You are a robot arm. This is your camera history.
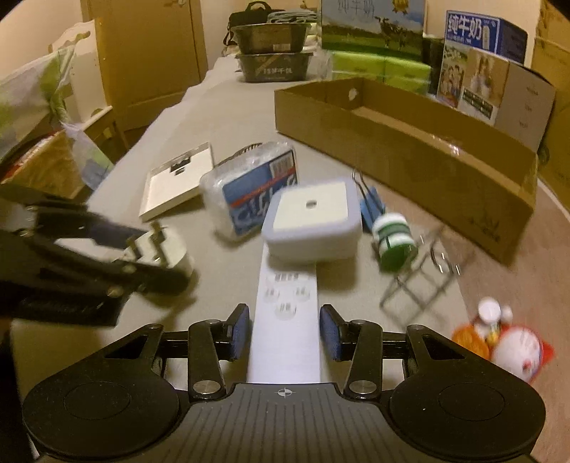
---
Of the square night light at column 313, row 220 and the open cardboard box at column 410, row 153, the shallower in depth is the square night light.
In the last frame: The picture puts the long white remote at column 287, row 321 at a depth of 13 centimeters.
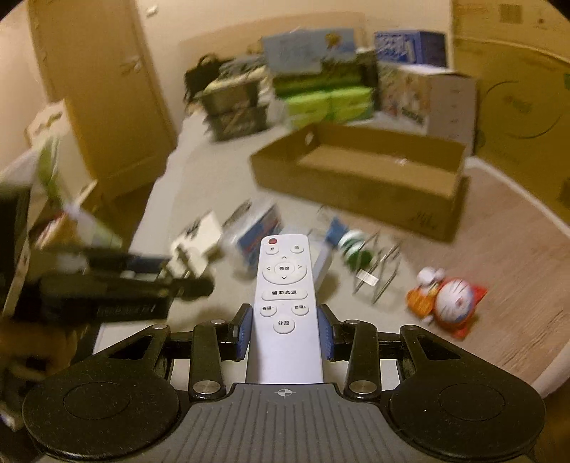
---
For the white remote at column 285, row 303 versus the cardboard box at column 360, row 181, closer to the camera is the white remote.
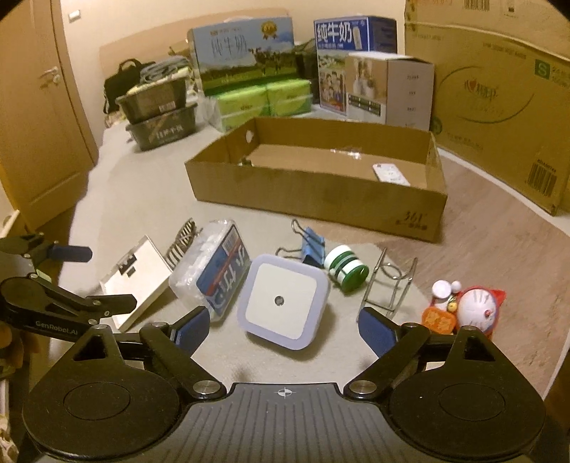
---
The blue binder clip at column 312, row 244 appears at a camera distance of 27 centimeters.
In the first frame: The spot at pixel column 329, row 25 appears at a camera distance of 48 centimeters.
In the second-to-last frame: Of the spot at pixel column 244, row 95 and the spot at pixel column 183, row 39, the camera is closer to the spot at pixel column 244, row 95.
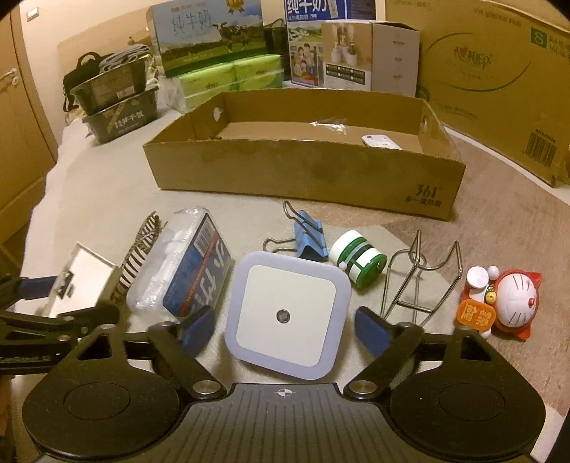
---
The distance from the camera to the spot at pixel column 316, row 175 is 24 centimeters.
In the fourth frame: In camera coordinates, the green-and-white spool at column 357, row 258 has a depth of 18 centimeters.
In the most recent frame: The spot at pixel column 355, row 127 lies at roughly 38 centimeters from the camera.
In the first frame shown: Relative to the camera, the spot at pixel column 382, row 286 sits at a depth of 19 centimeters.
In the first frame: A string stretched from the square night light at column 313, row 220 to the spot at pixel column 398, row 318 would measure 9 centimeters.
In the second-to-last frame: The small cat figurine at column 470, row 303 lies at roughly 17 centimeters from the camera.
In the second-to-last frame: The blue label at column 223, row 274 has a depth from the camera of 23 centimeters.
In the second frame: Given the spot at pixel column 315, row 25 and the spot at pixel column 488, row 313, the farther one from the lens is the spot at pixel column 315, row 25.
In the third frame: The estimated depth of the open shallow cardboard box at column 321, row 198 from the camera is 30 centimeters.
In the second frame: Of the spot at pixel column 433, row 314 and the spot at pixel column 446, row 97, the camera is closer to the spot at pixel column 433, row 314.
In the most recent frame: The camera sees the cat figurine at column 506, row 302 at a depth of 13 centimeters.
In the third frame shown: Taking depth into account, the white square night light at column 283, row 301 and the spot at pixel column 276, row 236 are 12 centimeters apart.
